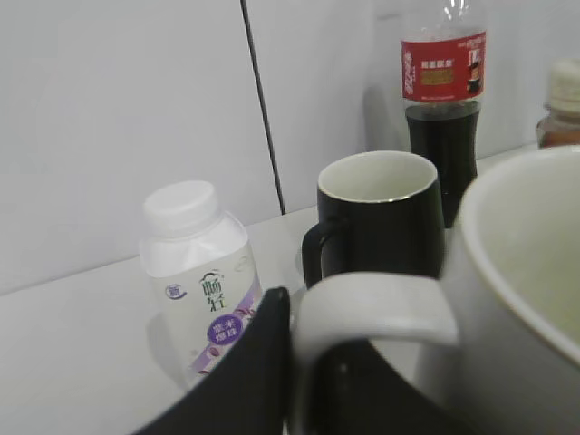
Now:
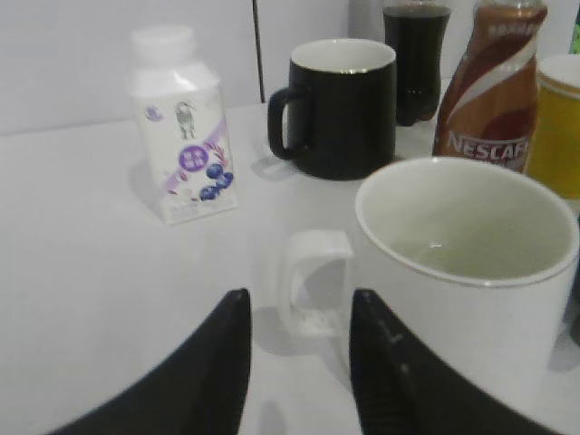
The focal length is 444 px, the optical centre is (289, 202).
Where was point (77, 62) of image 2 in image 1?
[83, 205]
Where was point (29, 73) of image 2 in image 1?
[32, 225]
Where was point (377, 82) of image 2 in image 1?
[420, 203]
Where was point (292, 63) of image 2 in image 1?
[321, 193]
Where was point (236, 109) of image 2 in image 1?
[255, 226]
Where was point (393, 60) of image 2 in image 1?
[435, 178]
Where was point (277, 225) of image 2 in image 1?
hidden
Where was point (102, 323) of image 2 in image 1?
out of view
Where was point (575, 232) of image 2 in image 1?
out of view
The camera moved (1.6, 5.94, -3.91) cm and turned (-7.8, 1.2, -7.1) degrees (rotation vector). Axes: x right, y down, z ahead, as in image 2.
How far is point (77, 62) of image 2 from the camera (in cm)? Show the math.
Match in image 1: (83, 205)
Lens distortion: small
With the camera's turn undone = (83, 205) rotated by (7.8, -1.2, 7.1) degrees = (74, 117)
Parallax in y = 117 - 62 = 55 px
Pixels from centre = 117 - 202 = -85 px
Depth = (focal length * move down - pixels from centre * move ahead) / parallax = (444 * 5.94 - (-85) * (-3.91)) / 55 = (2637.36 - 332.35) / 55 = 2305.01 / 55 = 41.9 cm
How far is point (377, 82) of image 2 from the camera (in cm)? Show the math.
Match in image 1: (420, 203)
Lens distortion: small
With the camera's turn undone = (420, 203) rotated by (7.8, -1.2, 7.1) degrees = (413, 158)
Parallax in y = 158 - 82 = 76 px
Pixels from centre = 158 - 202 = -44 px
Depth = (focal length * move down - pixels from centre * move ahead) / parallax = (444 * 5.94 - (-44) * (-3.91)) / 76 = (2637.36 - 172.04) / 76 = 2465.32 / 76 = 32.4 cm
